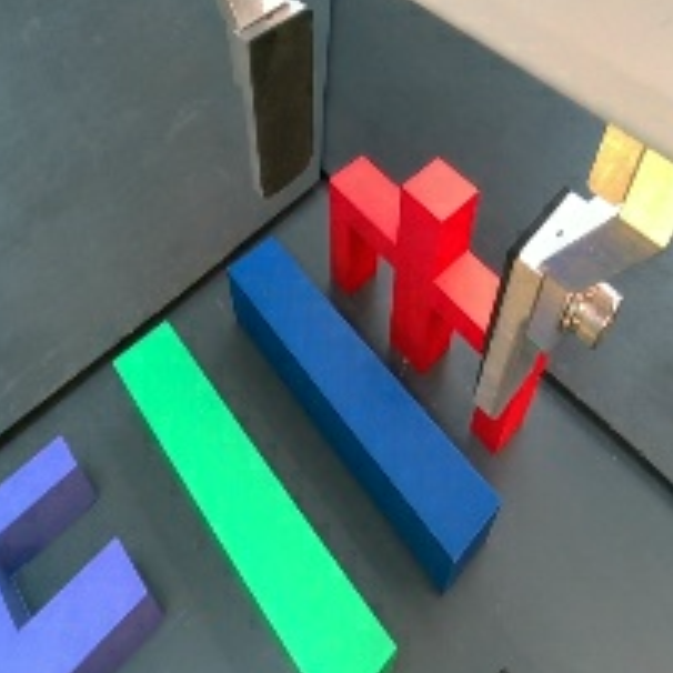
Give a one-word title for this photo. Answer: Blocks
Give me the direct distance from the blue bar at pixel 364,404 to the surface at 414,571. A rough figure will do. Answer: 0.07m
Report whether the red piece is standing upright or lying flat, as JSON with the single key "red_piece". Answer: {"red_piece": "upright"}
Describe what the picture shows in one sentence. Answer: Brightly coloured blocks in red, blue, green and purple sit on a dark grey surface beside dark panels, with metal gripper-like parts in view.
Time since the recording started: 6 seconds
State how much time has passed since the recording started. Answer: 6 seconds
